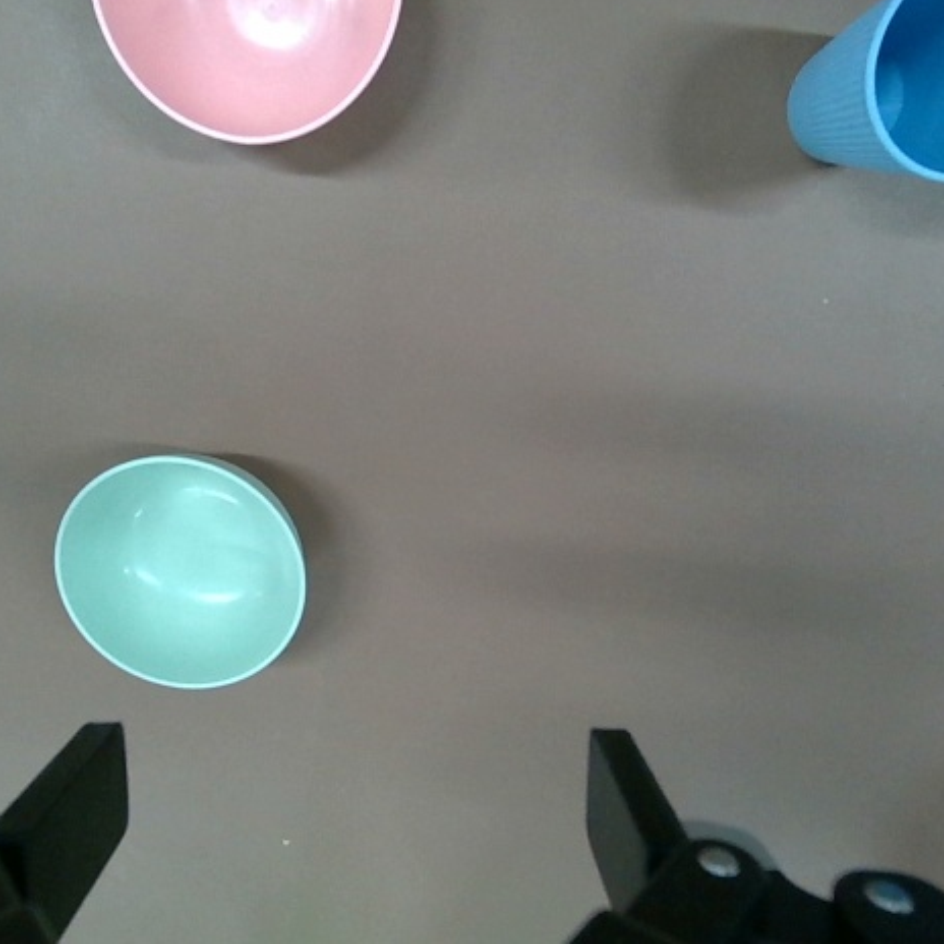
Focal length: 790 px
Which way does the blue cup at pixel (x=936, y=88) have to go in the picture to reach the blue bowl at pixel (x=178, y=552)? Up or down?
=> Down.
Should the gripper move to the right or to the left in order to pull away from the pink bowl at pixel (x=251, y=53)?
=> Right.
Which way, left or right, should the blue cup at pixel (x=936, y=88) be dragged across the image to reach the blue bowl at pixel (x=178, y=552)?
=> Left.
Looking at this image, if the gripper moves 6 inches forward, will the fingertips travel beyond the blue cup at pixel (x=936, y=88)? Reply YES or NO.
=> NO.
Within the camera frame, is the pink bowl at pixel (x=251, y=53) situated up or down from the blue bowl at pixel (x=178, y=552)?
=> Up.
